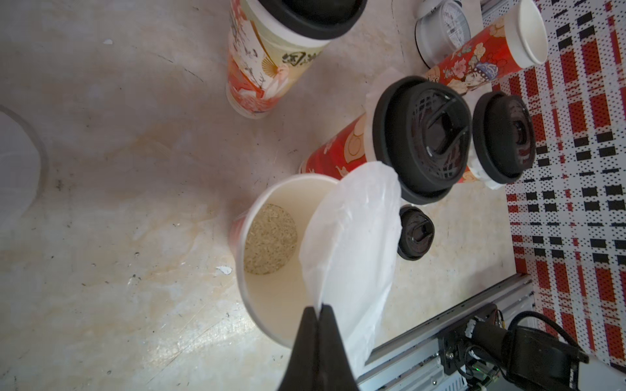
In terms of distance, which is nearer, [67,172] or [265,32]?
[265,32]

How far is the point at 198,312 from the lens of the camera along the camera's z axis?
234mm

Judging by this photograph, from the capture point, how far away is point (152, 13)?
23.9 cm

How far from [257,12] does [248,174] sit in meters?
0.17

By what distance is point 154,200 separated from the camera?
8.86 inches

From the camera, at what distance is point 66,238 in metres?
0.19

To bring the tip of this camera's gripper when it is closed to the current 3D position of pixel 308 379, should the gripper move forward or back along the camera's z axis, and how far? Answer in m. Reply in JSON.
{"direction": "back", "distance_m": 0.036}

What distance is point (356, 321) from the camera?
108 mm

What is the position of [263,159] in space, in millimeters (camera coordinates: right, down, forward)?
(-68, -40, 283)

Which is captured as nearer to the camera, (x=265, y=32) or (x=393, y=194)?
(x=393, y=194)

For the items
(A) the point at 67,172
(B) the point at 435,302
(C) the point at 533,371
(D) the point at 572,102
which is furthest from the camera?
(D) the point at 572,102

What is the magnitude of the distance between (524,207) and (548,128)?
0.662 ft

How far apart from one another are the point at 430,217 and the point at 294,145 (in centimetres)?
29.9

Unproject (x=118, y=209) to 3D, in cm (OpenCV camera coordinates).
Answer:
(-19.1, 1.4, 21.1)

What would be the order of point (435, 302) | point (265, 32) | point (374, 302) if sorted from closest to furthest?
1. point (374, 302)
2. point (265, 32)
3. point (435, 302)

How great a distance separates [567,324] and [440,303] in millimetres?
422

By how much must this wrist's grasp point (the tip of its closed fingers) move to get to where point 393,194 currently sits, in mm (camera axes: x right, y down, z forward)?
(42, -50, 25)

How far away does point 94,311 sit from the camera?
0.646 feet

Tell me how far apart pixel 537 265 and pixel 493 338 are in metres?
0.39

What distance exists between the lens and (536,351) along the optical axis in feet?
0.99

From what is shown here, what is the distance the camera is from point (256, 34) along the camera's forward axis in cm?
14.7

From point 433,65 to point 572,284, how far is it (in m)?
0.61

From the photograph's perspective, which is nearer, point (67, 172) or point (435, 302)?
point (67, 172)

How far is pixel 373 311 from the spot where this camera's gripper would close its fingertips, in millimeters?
38

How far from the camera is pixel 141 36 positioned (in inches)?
9.15

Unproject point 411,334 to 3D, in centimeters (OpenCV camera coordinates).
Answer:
(16.1, 22.5, 37.4)

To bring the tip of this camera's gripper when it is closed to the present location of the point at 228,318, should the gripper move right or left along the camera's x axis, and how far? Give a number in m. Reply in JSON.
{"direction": "left", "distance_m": 0.099}
